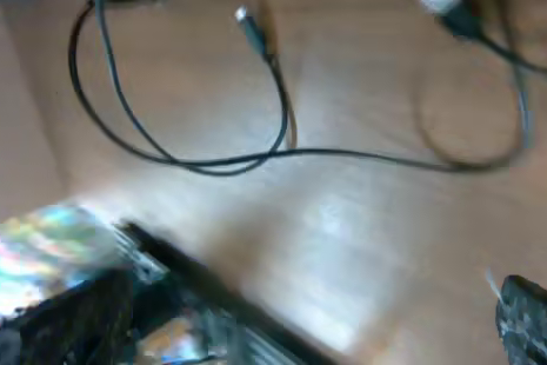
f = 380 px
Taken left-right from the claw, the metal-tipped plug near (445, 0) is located 6.0 cm to the right.
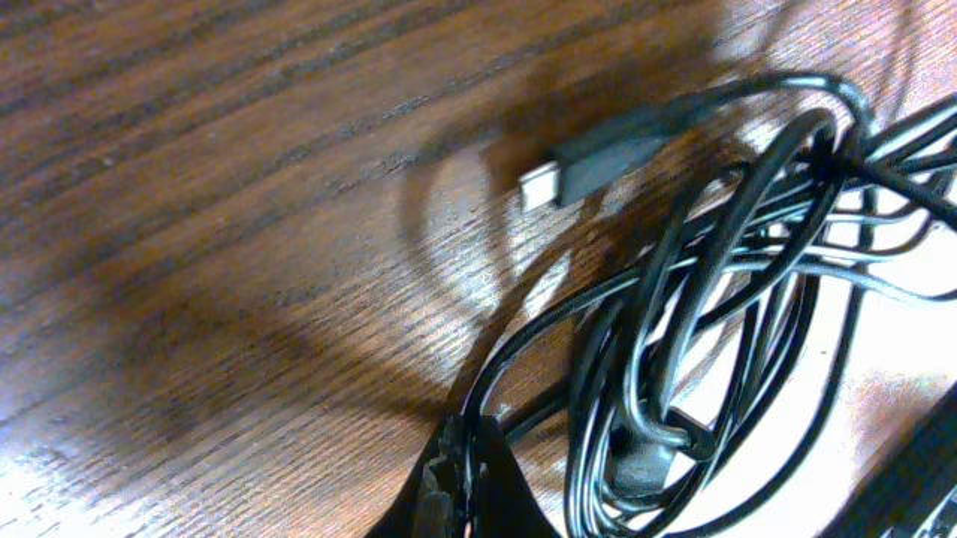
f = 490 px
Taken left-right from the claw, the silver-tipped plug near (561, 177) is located 1.6 cm to the right.
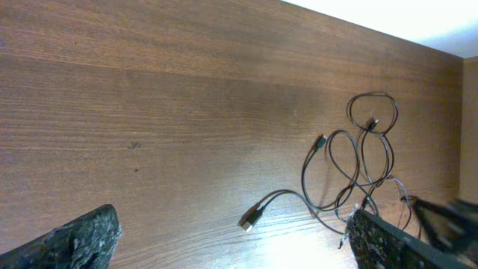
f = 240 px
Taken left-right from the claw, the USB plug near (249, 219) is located 1.6 cm to the right.
